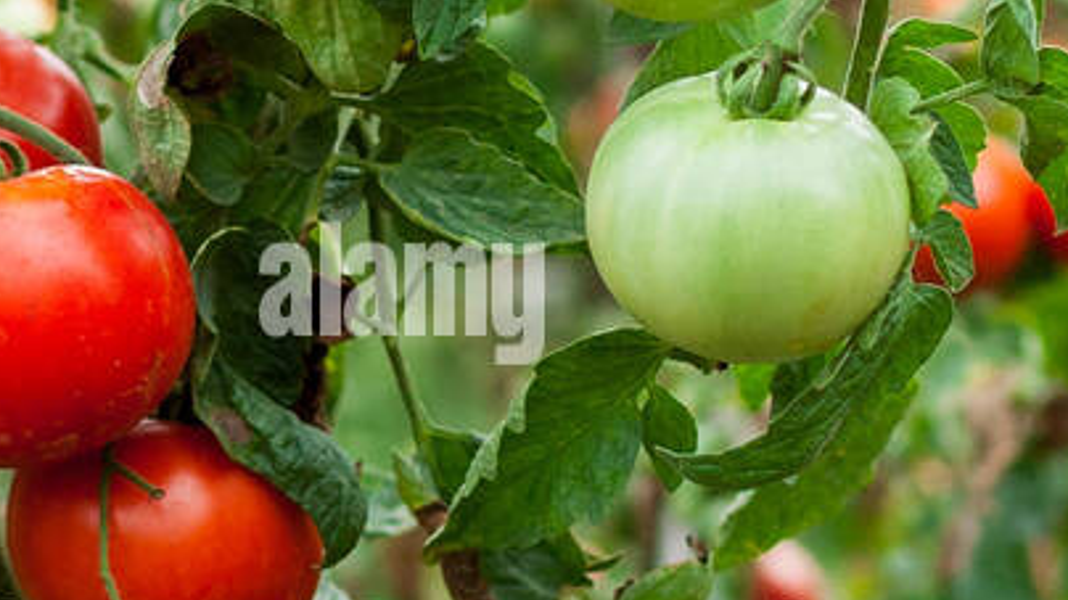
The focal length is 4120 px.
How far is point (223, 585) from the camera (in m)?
0.890
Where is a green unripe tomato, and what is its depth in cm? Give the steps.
Location: (744, 220)
Edges: (588, 194), (905, 247)
Size in pixels = √((905 − 588)² + (247 − 194)²) = 321 px
True size ≈ 6.2 cm
Depth = focal length × true size ÷ size in pixels = 4120 × 6.2 ÷ 321 = 79.6 cm
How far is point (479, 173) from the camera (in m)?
0.874
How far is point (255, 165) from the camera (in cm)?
91.4
